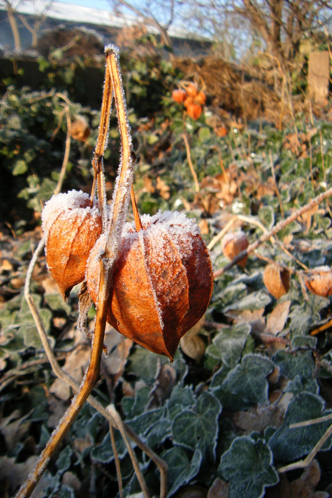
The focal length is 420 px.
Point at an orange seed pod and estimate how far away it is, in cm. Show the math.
Position in the image: (157, 281)
Endpoints: (145, 347), (168, 211)
Span in pixels = √((168 - 145)² + (347 - 211)²) = 138 px
Real span ≈ 5.2 cm
Distance from the camera = focal length · real span / span in pixels = 420 · 5.2 / 138 = 15.8 cm
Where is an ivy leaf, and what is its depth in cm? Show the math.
Position in the image: (198, 426)
Endpoints: (191, 449), (208, 392)
Span in pixels = √((208 - 191)² + (449 - 392)²) = 59 px
Real span ≈ 4.2 cm
Distance from the camera = focal length · real span / span in pixels = 420 · 4.2 / 59 = 29.9 cm
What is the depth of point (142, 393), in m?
0.348
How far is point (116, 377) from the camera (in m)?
0.377
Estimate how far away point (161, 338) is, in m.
0.159
